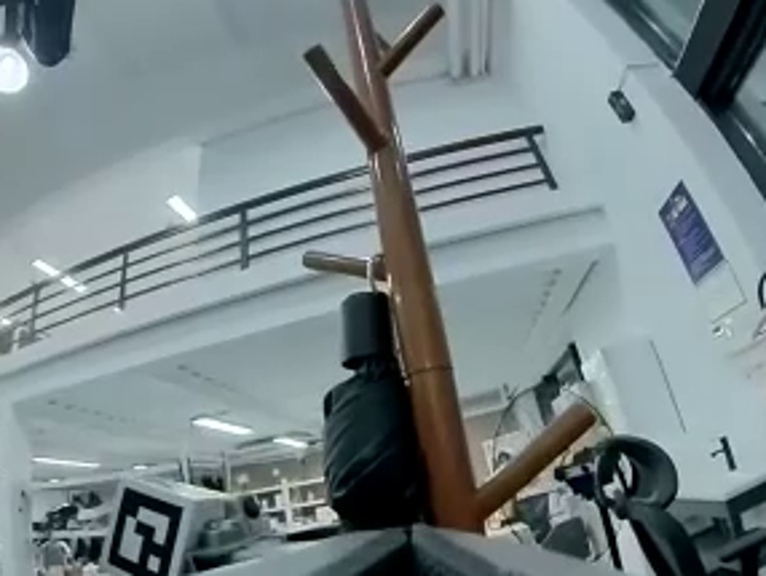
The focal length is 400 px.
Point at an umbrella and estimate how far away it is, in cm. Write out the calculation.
Pixel: (362, 435)
Edge pixels: (325, 420), (409, 403)
Span in the image = √((409 − 325)² + (420 − 403)²) = 86 px
Physical span ≈ 5.2 cm
Depth = focal length × physical span / span in the image = 400 × 5.2 / 86 = 24.2 cm
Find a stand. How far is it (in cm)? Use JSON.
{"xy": [400, 298], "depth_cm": 27.0}
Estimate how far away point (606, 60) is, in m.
1.91
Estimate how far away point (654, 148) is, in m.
1.79
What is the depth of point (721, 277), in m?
1.57
